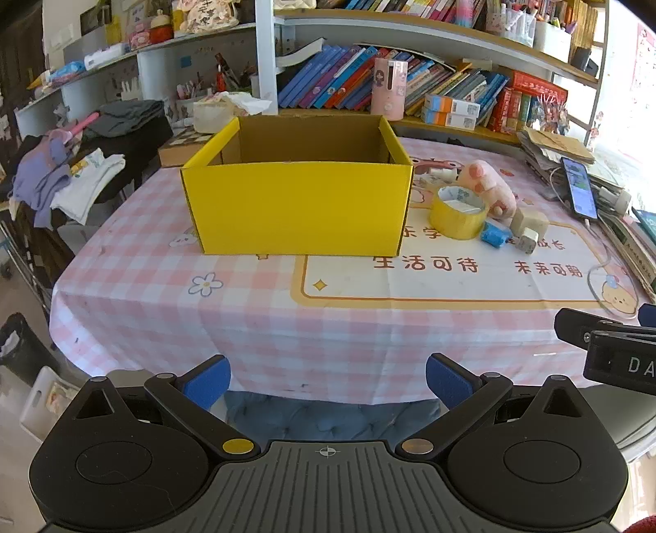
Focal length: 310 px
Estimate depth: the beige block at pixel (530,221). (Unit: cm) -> 38.1 cm
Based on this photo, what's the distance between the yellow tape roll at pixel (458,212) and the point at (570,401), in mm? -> 341 mm
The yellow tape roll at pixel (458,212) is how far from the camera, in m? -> 0.369 m
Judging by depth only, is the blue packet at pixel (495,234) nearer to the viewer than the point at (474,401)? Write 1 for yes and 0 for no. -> 0
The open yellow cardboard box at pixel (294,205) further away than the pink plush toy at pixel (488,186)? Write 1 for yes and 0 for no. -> 0
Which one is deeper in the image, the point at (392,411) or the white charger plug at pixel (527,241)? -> the point at (392,411)
